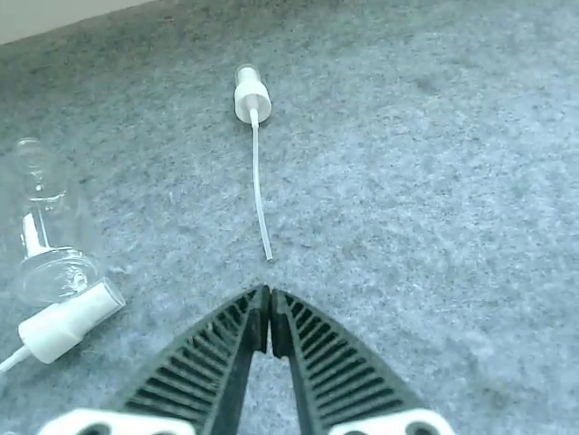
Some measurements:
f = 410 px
Could you estimate how far the spot at pixel 147,288 is from the camera?
a: 382 millimeters
b: 206 millimeters
Answer: b
Please estimate how far the spot at pixel 73,315 lies from the table at 434,181.
a: 189 millimeters
b: 310 millimeters
Answer: a
What margin of depth does the spot at pixel 467,52 have over the spot at pixel 422,327?
a: 99 millimeters
b: 47 millimeters
Answer: a
